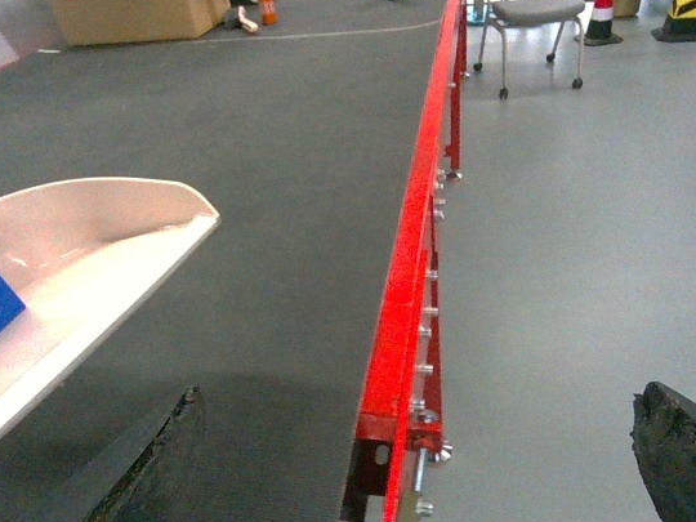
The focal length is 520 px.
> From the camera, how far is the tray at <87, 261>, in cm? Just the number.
39
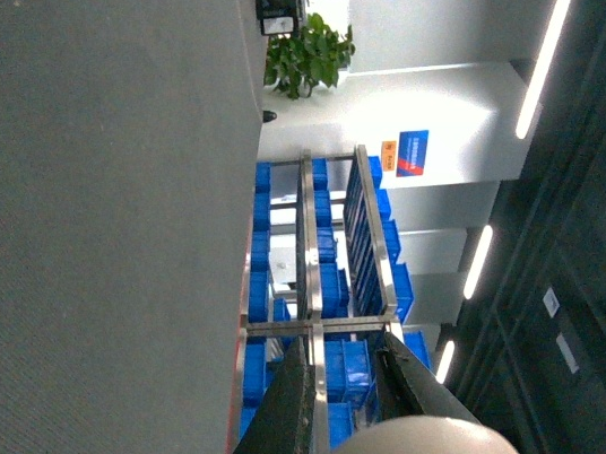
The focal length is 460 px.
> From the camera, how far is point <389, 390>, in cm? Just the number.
9
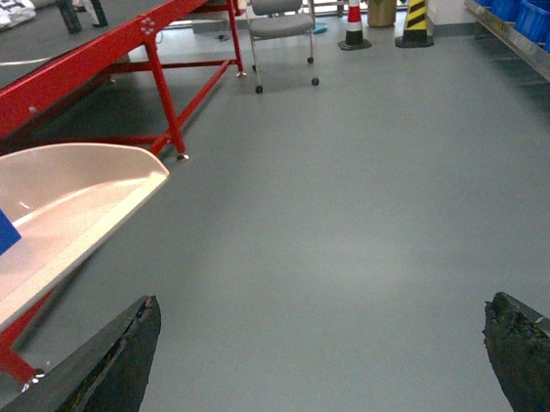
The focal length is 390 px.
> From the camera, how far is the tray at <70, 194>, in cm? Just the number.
38
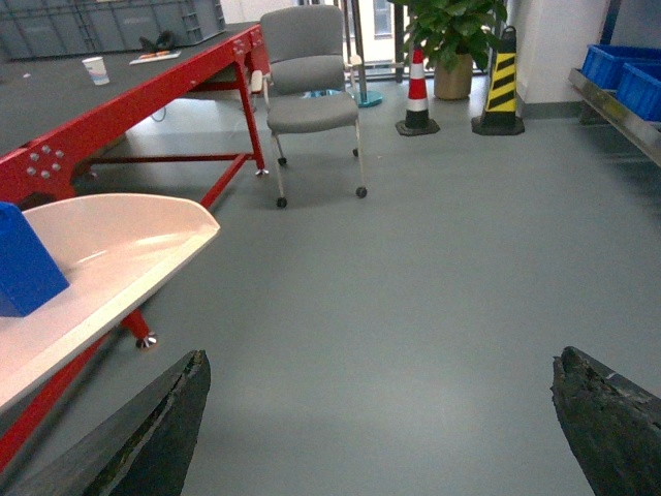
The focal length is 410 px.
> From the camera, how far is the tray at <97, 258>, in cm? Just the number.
37
